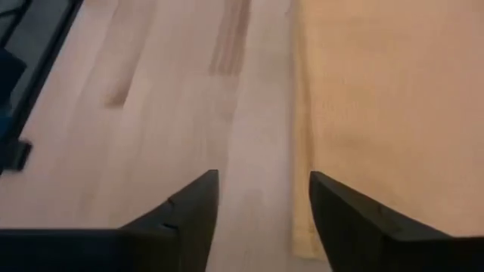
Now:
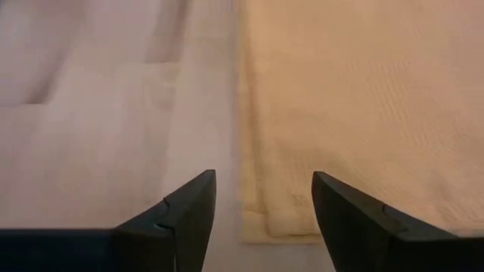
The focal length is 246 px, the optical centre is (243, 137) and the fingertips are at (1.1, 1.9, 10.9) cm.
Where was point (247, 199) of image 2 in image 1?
[299, 219]
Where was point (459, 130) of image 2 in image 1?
out of view
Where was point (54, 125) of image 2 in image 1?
[130, 128]
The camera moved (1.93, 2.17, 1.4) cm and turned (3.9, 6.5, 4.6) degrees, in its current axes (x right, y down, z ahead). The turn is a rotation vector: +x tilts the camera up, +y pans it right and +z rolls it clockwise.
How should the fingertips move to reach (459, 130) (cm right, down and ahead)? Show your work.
Same point in image 1: out of view, so can't triangulate
Depth by eye ≈ 14.0 cm
Right of the camera ≈ 12.5 cm
Down from the camera ≈ -0.4 cm
From the fingertips = (right, down, depth) - fingertips = (12.5, -0.4, 14.0) - (1.1, 1.9, 10.9) = (11.4, -2.3, 3.1) cm
If I closed now, would that point be between the fingertips? no
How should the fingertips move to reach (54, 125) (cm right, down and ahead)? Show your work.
Same point in image 1: (130, 128)
Lens distortion: small
Without the rotation = (130, 128) rotated by (-3.9, -6.5, -4.6) degrees = (94, 156)
Disparity in x = 94 - 54 = 40 px
Pixels from centre = 94 - 243 = -149 px
Depth = (focal length * move right - pixels from centre * move ahead) / disparity = (246 * 1.93 - (-149) * 1.4) / 40 = (474.78 - (-208.6)) / 40 = 683.38 / 40 = 17.1 cm
Right of the camera ≈ -13.3 cm
Down from the camera ≈ -0.8 cm
From the fingertips = (right, down, depth) - fingertips = (-13.3, -0.8, 17.1) - (1.1, 1.9, 10.9) = (-14.4, -2.7, 6.2) cm
If I closed now, would that point be between the fingertips? no
